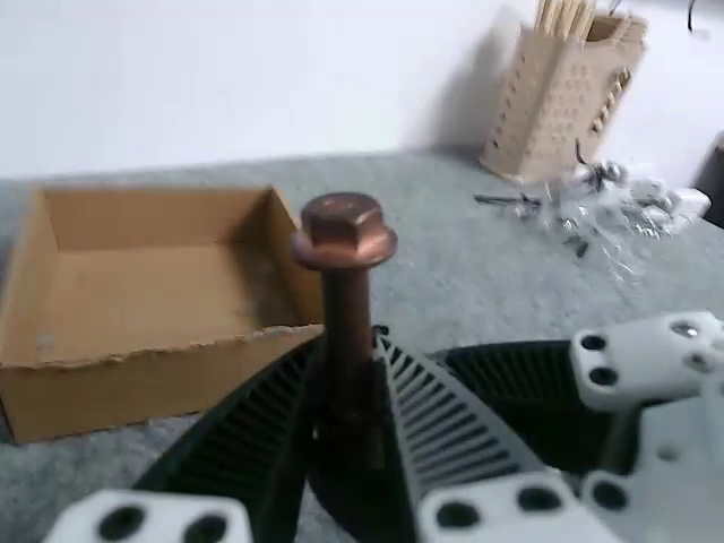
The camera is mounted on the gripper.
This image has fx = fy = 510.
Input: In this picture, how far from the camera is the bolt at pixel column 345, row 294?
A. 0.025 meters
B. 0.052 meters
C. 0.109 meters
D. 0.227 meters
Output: C. 0.109 meters
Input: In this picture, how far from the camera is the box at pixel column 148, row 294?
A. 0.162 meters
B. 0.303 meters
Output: B. 0.303 meters
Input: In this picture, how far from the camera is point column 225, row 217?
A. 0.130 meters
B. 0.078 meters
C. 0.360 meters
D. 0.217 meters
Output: C. 0.360 meters
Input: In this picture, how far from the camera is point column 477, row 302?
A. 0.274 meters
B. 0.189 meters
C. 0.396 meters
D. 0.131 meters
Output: C. 0.396 meters
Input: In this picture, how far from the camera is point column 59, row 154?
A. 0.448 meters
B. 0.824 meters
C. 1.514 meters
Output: A. 0.448 meters
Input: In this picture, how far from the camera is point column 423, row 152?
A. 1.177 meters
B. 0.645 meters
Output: B. 0.645 meters
